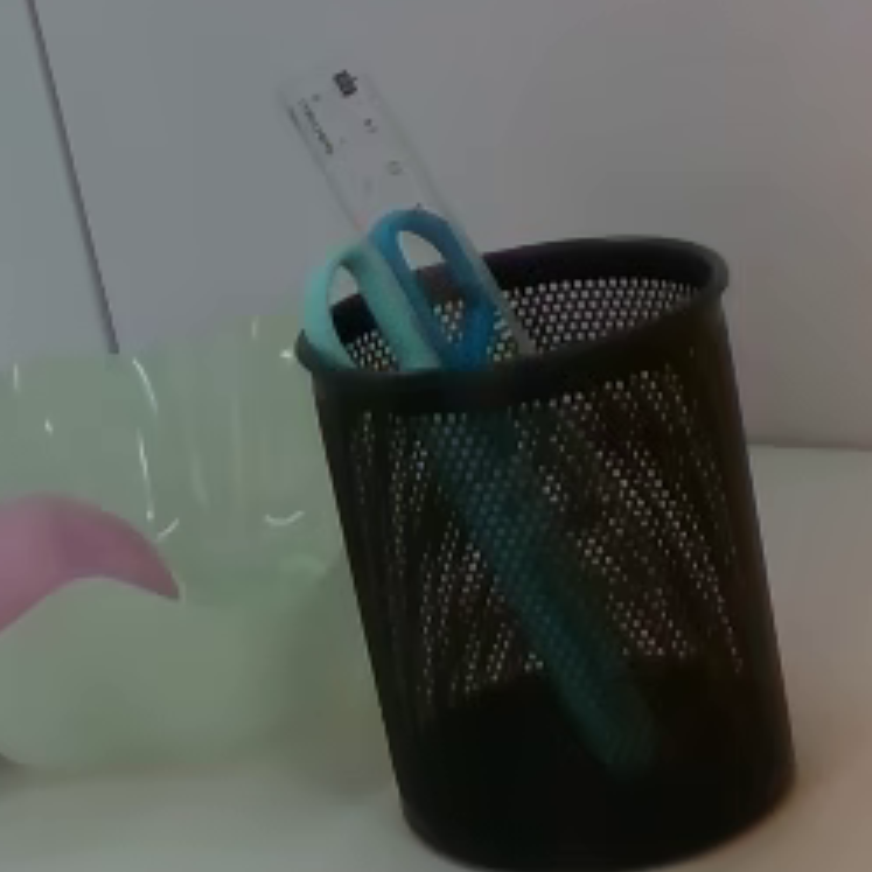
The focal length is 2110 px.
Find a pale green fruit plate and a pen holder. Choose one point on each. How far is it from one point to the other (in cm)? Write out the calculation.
Pale green fruit plate: pixel (190, 436), depth ~ 63.3 cm
Pen holder: pixel (572, 471), depth ~ 38.4 cm
Offset across the image ~ 6.2 cm
Depth offset = 63.3 - 38.4 = 24.9 cm
Total distance = sqrt(offset across the image**2 + depth offset**2) = sqrt(6.2**2 + 24.9**2) = 25.7 cm
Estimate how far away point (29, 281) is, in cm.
78.4
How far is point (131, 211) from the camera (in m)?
0.736
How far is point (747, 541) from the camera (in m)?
0.407
